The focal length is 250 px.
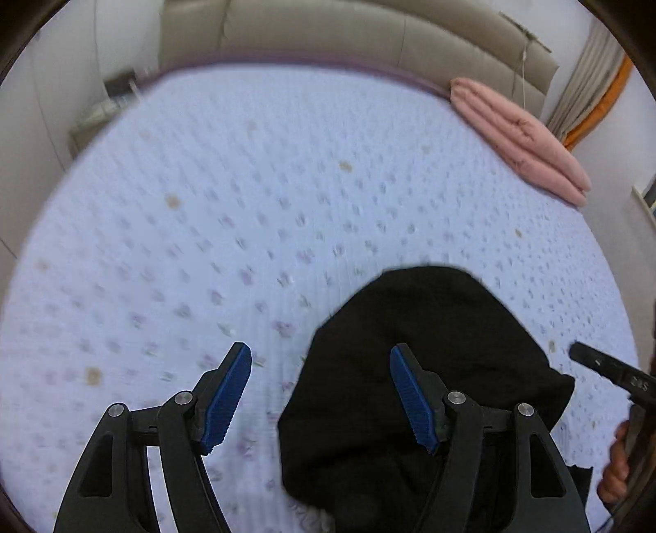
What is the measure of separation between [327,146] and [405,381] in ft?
1.292

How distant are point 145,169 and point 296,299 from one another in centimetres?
30.8

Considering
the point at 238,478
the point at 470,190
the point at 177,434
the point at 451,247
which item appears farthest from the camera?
the point at 470,190

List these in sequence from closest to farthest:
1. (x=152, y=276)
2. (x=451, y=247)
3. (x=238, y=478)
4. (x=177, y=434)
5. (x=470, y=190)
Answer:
(x=177, y=434), (x=238, y=478), (x=152, y=276), (x=451, y=247), (x=470, y=190)

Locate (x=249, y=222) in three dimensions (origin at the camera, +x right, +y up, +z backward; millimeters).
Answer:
(-84, 65, -271)

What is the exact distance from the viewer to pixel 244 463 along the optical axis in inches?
6.13

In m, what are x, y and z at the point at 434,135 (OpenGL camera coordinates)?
(0.283, 0.366, -0.526)

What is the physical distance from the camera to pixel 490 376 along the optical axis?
154mm

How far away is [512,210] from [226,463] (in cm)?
66.1

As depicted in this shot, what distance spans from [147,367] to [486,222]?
0.527 meters

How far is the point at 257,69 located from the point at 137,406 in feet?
2.913

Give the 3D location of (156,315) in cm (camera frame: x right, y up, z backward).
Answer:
(-15.6, -3.3, -19.8)

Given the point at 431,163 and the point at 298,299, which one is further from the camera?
the point at 431,163

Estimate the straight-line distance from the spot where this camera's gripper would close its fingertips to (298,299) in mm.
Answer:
111

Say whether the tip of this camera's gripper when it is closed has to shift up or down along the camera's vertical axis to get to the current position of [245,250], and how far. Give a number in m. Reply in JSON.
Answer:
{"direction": "up", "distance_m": 0.065}

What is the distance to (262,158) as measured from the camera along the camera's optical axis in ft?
1.097

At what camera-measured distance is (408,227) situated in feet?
1.050

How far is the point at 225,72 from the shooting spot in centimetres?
55.0

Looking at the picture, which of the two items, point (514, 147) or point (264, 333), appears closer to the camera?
point (264, 333)

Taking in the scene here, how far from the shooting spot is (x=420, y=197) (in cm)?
36.4

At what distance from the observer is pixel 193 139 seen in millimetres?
337

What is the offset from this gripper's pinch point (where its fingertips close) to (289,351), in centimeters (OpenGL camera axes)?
(-2.9, -2.7, -8.0)

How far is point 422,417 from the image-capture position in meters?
0.067

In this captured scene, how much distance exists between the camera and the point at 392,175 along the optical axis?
0.375 m

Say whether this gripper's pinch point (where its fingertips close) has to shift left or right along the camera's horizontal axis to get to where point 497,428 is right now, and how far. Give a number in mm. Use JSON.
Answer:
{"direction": "right", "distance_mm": 55}

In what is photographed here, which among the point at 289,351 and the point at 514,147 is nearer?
the point at 289,351

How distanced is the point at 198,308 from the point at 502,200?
0.614 metres
